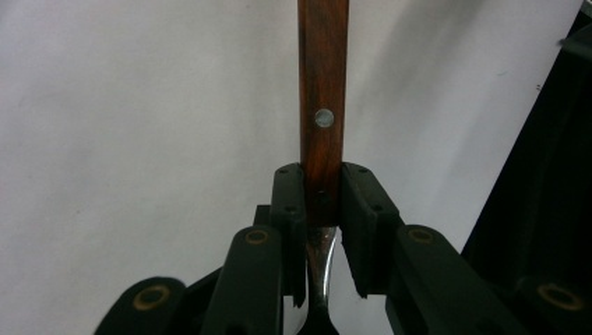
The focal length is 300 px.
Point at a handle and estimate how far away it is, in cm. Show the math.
Position in the image: (321, 84)
Opposite edges: (300, 113), (344, 113)
Span in the image = 344 - 300 = 44 px
Actual span: about 1.2 cm
Depth = focal length * actual span / span in the image = 300 * 1.2 / 44 = 8.2 cm
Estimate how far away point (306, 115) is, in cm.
8.2
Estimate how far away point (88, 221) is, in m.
0.12
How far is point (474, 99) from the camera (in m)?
0.15
